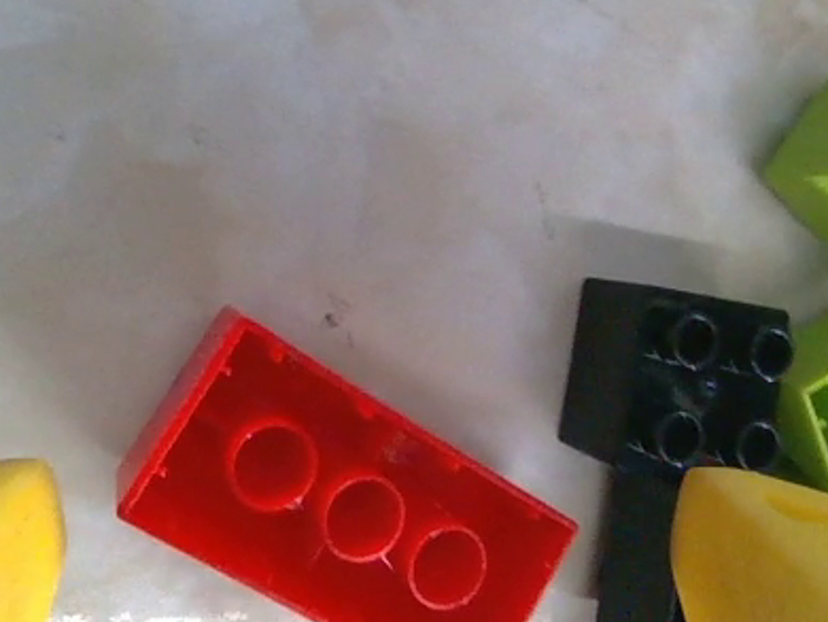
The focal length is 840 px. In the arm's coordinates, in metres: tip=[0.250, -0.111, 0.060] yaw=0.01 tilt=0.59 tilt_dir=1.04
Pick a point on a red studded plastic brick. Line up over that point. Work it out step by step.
Red studded plastic brick: pixel (345, 519)
Going straight down, the gripper lands at: (296, 439)
Offset right in the picture ≈ 0.008 m
Offset up in the picture ≈ -0.013 m
Picture right, in the arm's axes = (cos(yaw), sin(yaw)) = (cos(0.01), sin(0.01)) = (1.000, 0.010)
Picture up, in the arm's axes = (-sin(yaw), cos(yaw)) = (-0.010, 1.000)
Move = offset right * picture right + offset up * picture up = 0.008 * (1.000, 0.010) + (-0.013) * (-0.010, 1.000) = (0.008, -0.013) m
Goal = tip + move = (0.250, -0.111) + (0.008, -0.013) = (0.258, -0.124) m
Length of the move = sqrt(0.008^2 + (-0.013)^2) = 0.015 m
Lined up already (within 0.02 m)? 0.015 < 0.02, so yes
